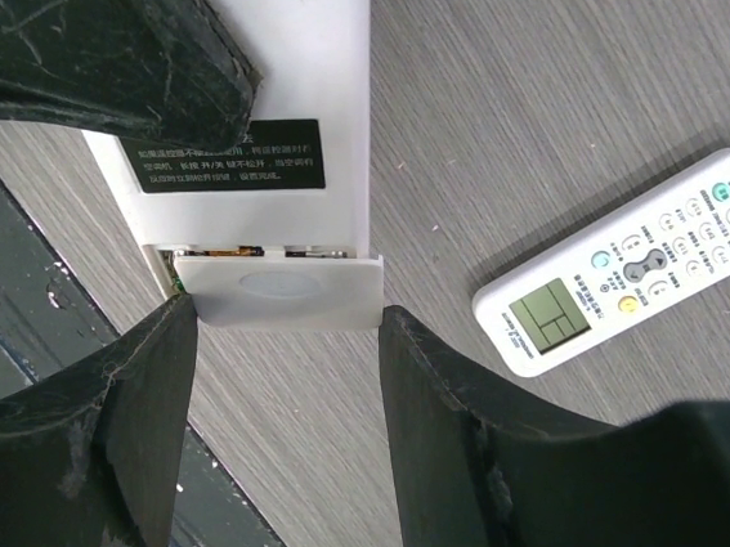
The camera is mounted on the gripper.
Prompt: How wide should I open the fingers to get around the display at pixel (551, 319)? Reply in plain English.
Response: About 0.025 m across.

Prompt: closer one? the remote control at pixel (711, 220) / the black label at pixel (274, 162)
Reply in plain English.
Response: The black label is in front.

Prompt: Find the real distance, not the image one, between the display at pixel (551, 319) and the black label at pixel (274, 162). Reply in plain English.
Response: Approximately 0.200 m.

